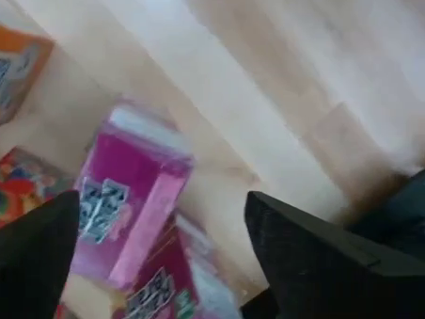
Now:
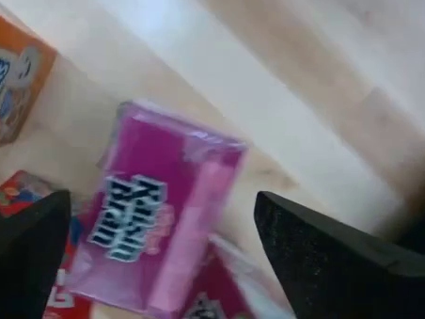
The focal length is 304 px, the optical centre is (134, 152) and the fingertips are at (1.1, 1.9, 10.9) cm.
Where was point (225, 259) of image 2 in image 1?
[184, 242]
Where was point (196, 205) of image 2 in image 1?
[150, 206]
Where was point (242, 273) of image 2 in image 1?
[197, 255]
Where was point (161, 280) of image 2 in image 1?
[120, 260]
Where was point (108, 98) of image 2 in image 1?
[98, 88]
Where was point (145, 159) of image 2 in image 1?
[114, 167]
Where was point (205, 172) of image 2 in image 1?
[160, 182]
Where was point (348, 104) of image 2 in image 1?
[315, 115]
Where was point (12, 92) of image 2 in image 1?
[11, 83]
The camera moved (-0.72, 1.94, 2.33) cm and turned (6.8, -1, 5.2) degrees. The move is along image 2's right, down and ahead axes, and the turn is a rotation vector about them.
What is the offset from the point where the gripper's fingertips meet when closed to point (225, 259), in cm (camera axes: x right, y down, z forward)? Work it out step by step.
Same point in image 1: (184, 242)
Lens distortion: small
Corrected for the turn = (184, 242) rotated by (-6.8, 1, -5.2) degrees = (202, 278)
Parallax in x = 202 − 225 = -23 px
Pixels from centre = 202 − 134 = 68 px
Depth = (focal length × move right − pixels from centre × move ahead) ÷ parallax = (304 × (-0.72) − 68 × 2.33) ÷ (-23) = (-218.88 − 158.44) ÷ (-23) = -377.32 ÷ (-23) = 16.4 cm
Right of the camera = (x − centre x) × depth ÷ focal length = (225 − 134) × 16.4 ÷ 304 = 4.9 cm
Down from the camera = (y − centre y) × depth ÷ focal length = (259 − 152) × 16.4 ÷ 304 = 5.8 cm
From the fingertips = (right, down, depth) − fingertips = (4.9, 5.8, 16.4) − (1.1, 1.9, 10.9) = (3.8, 3.9, 5.5) cm
Would closing now pinch that exact spot? no
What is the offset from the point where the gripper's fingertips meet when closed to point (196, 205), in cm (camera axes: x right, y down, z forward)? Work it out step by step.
Same point in image 1: (150, 206)
Lens distortion: small
Corrected for the turn = (150, 206) rotated by (-6.8, 1, -5.2) degrees = (163, 242)
Parallax in y = 242 − 205 = 37 px
Pixels from centre = 242 − 152 = 90 px
Depth = (focal length × move down − pixels from centre × move ahead) ÷ parallax = (304 × 1.94 − 90 × 2.33) ÷ 37 = (589.76 − 209.7) ÷ 37 = 380.06 ÷ 37 = 10.3 cm
Right of the camera = (x − centre x) × depth ÷ focal length = (196 − 134) × 10.3 ÷ 304 = 2.1 cm
Down from the camera = (y − centre y) × depth ÷ focal length = (205 − 152) × 10.3 ÷ 304 = 1.8 cm
From the fingertips = (right, down, depth) − fingertips = (2.1, 1.8, 10.3) − (1.1, 1.9, 10.9) = (1.0, -0.1, -0.6) cm
Would closing now pinch that exact spot? yes
